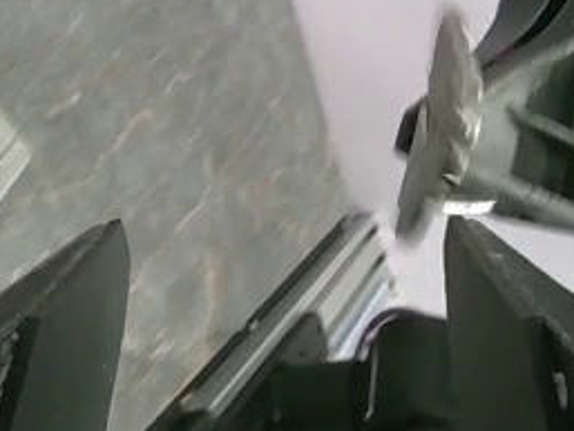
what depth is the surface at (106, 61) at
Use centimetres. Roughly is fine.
Roughly 50 cm.
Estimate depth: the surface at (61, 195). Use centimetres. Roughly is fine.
Close to 45 cm.
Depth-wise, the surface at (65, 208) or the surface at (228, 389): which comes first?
I'd say the surface at (65, 208).
